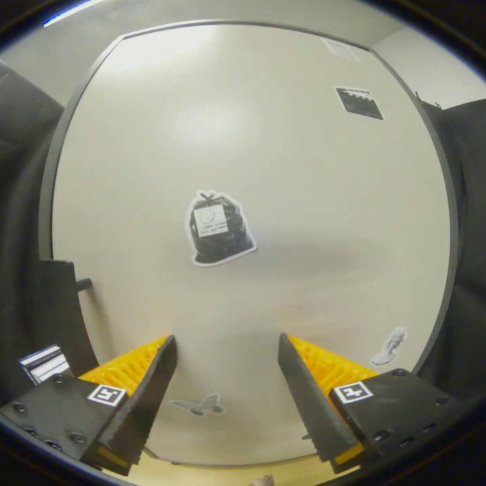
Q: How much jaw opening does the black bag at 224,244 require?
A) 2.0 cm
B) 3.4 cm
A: B) 3.4 cm
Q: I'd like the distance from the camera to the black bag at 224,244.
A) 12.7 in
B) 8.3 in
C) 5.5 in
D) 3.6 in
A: C) 5.5 in
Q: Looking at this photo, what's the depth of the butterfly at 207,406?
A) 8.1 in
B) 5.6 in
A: B) 5.6 in
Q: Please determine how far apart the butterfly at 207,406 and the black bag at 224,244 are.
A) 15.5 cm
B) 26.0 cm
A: A) 15.5 cm
